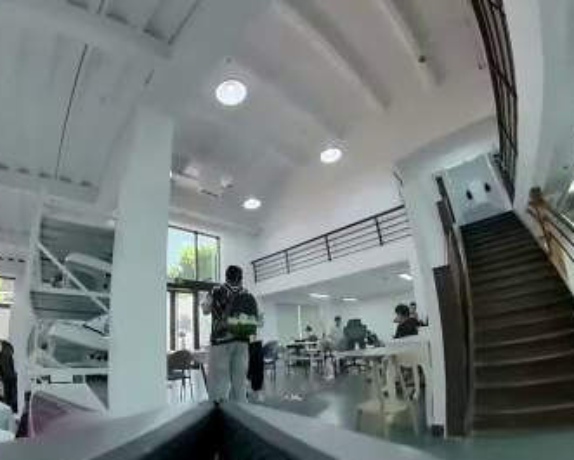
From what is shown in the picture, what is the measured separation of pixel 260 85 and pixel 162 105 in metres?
4.712

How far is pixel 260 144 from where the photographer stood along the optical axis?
7.201m

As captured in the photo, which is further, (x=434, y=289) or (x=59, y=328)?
(x=434, y=289)

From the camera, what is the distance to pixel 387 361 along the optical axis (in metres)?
2.139

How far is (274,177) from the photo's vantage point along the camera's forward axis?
871.2cm

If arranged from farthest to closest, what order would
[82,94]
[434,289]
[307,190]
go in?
1. [307,190]
2. [434,289]
3. [82,94]

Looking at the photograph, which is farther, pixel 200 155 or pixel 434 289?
pixel 200 155

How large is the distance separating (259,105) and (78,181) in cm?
472.6

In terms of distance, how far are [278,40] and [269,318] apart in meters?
7.116

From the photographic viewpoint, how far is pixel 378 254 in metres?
6.545

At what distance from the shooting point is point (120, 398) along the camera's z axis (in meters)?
0.895

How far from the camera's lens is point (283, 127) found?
694.4cm

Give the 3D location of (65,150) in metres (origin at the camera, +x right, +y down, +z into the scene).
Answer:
(-2.011, -0.849, 1.904)

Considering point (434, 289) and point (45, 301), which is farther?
point (434, 289)

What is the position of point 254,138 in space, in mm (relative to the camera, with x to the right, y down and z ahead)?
(-814, -2474, 6976)

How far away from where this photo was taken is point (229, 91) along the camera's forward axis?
4501mm

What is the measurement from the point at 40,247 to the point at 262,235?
8.003 metres

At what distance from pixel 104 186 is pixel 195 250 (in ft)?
19.229

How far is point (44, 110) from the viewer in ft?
4.822

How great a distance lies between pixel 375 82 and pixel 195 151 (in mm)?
4906

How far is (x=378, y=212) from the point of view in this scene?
6.899 m

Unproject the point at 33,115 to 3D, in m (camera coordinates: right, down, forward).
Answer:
(-1.941, -1.043, 1.460)

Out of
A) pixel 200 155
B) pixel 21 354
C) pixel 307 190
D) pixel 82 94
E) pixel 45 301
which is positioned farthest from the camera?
pixel 307 190
